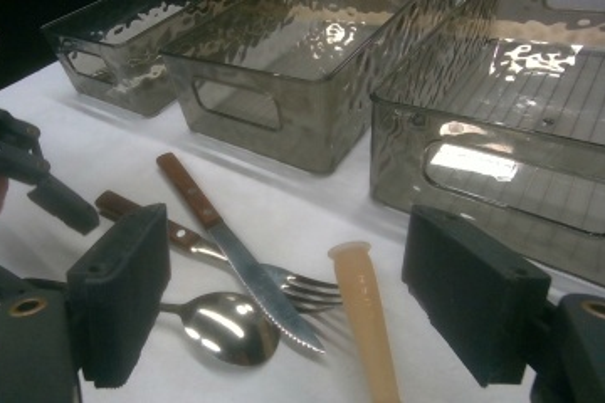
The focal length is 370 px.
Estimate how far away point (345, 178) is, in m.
0.261
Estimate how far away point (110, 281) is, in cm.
6.4
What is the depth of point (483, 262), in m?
0.071
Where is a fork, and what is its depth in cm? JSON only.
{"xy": [315, 294], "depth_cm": 19.9}
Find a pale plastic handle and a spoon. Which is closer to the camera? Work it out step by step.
Pale plastic handle: at (357, 279), depth ~ 16.6 cm
Spoon: at (227, 324), depth ~ 19.1 cm
Depths: 16.6 < 19.1
Answer: pale plastic handle
